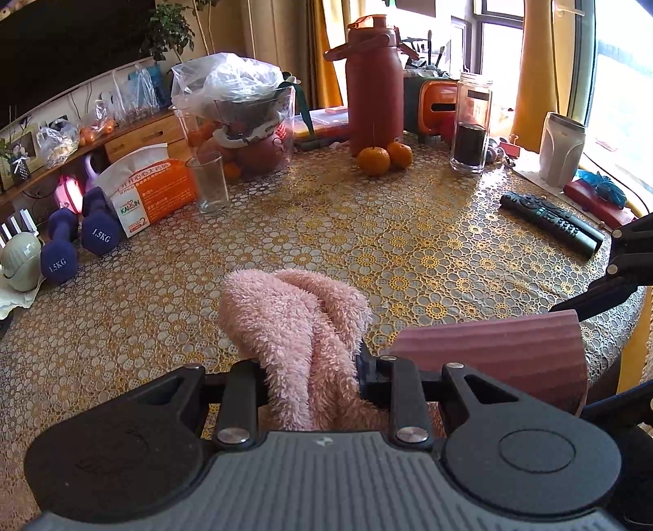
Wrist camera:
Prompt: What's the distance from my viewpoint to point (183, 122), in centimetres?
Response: The camera is 41.8 cm from point (183, 122).

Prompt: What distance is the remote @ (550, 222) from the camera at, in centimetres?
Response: The depth is 32.8 cm.

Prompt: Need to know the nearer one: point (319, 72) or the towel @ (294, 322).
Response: the towel @ (294, 322)

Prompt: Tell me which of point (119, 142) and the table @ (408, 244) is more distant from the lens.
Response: The farther one is point (119, 142).

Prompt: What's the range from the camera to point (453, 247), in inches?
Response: Somewhere near 12.8 in.

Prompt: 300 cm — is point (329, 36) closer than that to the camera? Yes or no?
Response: yes

